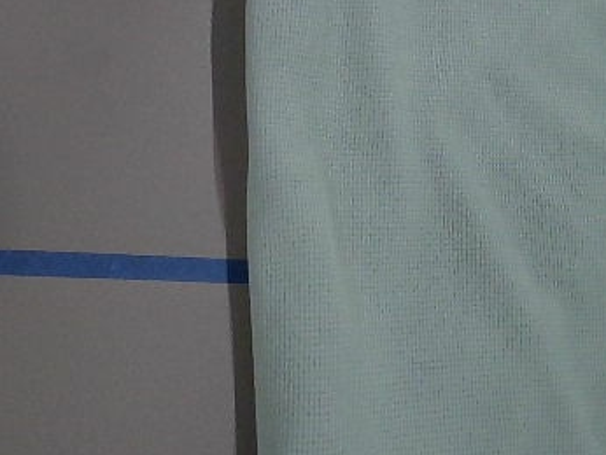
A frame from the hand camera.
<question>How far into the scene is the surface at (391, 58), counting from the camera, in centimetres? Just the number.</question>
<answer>37.7</answer>
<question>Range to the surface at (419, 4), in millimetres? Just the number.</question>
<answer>388</answer>
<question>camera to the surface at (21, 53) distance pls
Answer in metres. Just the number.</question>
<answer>0.322</answer>
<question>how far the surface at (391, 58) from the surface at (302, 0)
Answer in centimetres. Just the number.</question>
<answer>4.9</answer>
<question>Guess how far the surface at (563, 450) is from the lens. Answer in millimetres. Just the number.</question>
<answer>369</answer>
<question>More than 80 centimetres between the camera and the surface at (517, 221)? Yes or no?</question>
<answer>No</answer>
